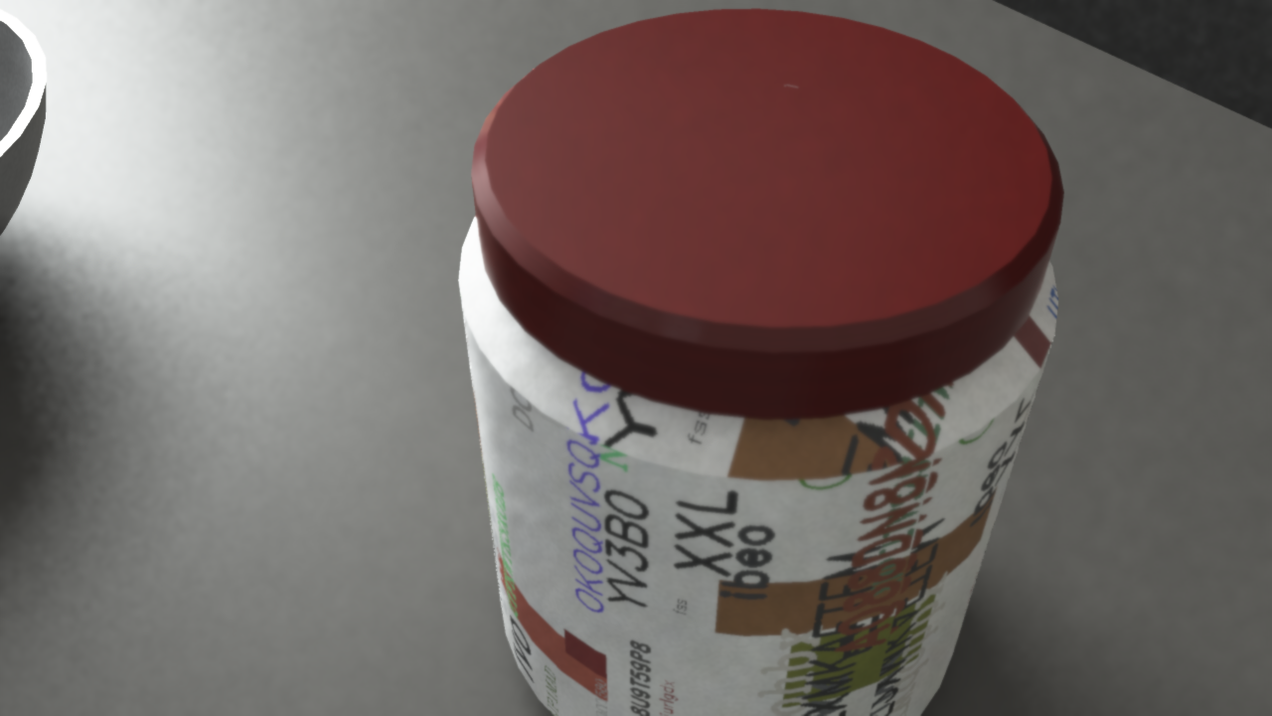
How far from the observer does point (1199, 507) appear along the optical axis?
0.825ft

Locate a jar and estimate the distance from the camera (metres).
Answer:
(751,359), 0.138 metres

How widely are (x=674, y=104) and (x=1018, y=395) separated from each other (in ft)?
0.20

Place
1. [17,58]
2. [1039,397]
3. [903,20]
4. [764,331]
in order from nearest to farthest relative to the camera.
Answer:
[764,331] < [1039,397] < [17,58] < [903,20]

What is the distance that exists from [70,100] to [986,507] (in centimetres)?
31.1

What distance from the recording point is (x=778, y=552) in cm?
15.6

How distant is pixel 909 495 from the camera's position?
0.15 metres

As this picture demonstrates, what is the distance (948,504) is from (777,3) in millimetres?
288

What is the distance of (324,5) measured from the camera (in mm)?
411

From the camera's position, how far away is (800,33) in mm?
185

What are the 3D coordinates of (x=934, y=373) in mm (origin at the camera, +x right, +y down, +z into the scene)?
(36, 2, 145)

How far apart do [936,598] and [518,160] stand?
0.09 meters

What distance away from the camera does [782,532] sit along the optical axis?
0.15 meters

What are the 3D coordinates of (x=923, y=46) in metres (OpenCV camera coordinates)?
(0.043, -0.047, 0.183)

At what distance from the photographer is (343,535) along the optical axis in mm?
246

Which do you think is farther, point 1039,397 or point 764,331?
point 1039,397

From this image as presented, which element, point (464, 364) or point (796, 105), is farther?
point (464, 364)

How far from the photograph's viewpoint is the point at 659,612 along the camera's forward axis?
0.555 feet
